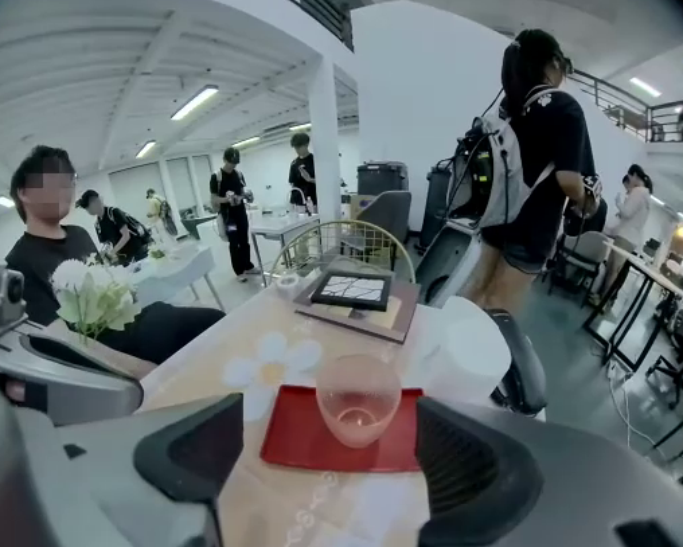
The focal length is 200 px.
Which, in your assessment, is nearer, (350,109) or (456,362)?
(456,362)

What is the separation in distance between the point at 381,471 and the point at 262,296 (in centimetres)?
43.9

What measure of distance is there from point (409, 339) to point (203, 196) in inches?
238.92

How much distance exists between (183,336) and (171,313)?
0.114 metres

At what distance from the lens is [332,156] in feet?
7.097

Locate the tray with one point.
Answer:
[291, 445]

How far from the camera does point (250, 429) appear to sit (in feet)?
0.663

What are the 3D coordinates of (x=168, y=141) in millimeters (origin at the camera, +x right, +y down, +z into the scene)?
(-3834, -3135, 3321)

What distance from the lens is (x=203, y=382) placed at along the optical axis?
0.261 metres

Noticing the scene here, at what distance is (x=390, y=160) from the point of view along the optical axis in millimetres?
2601

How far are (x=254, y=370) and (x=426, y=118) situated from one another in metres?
3.211

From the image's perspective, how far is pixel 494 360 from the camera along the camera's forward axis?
0.571 feet

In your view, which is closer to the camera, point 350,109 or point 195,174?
point 350,109

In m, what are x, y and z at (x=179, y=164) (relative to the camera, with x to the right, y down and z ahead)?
(-3.964, -2.842, 3.928)

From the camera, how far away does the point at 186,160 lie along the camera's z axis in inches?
158.66

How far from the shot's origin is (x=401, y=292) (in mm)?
409

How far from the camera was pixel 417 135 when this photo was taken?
2380mm

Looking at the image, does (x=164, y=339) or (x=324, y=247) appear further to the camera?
(x=324, y=247)
